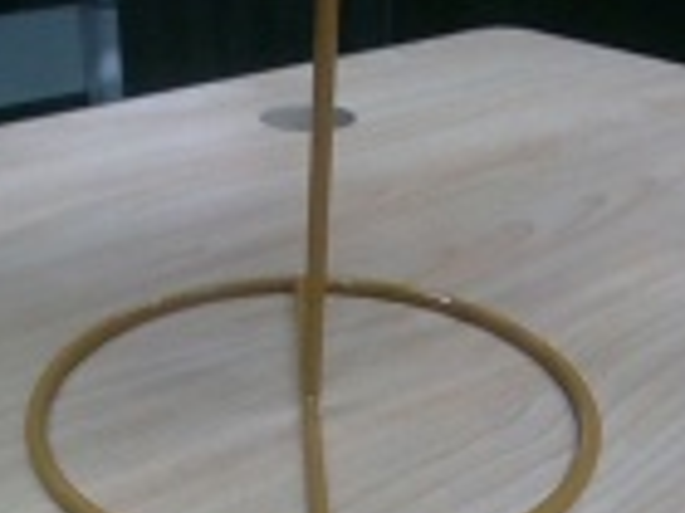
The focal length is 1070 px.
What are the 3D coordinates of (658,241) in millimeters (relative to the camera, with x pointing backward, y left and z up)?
(-428, -123, 4)

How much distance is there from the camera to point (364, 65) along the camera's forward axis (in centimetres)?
66.9

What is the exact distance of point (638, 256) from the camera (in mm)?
414

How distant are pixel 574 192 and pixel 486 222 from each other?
5.6 cm

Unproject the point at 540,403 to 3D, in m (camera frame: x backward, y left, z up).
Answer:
(-0.310, -0.057, -0.043)

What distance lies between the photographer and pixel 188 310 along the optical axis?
36.1cm

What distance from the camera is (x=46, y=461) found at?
271mm

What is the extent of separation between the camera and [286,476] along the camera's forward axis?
0.899ft

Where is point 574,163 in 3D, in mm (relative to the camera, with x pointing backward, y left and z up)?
(-512, -107, 42)

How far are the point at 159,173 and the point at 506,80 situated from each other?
245 mm

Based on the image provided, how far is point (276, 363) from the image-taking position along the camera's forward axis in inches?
12.95

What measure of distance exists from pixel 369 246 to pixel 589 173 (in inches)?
5.33

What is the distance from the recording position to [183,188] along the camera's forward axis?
0.47 metres

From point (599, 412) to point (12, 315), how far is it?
19.4 centimetres

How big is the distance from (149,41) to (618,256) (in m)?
2.11

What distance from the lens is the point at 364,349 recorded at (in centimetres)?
33.9

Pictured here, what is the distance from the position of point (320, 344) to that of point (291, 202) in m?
0.17

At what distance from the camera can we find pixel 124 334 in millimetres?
345
